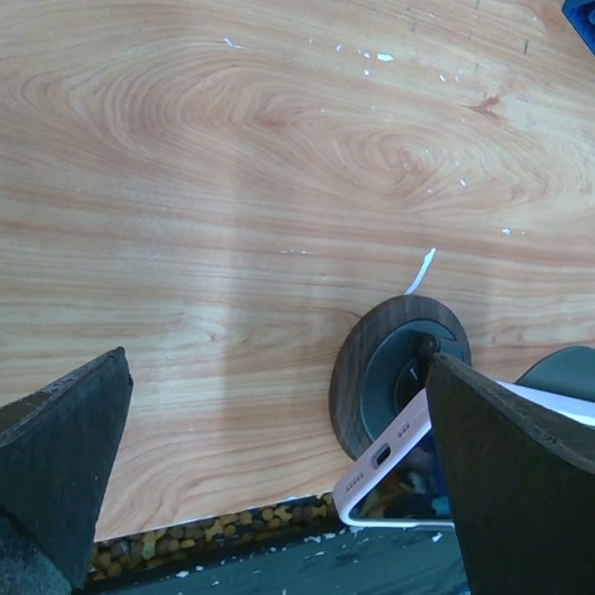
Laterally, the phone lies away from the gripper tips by 4 centimeters right.
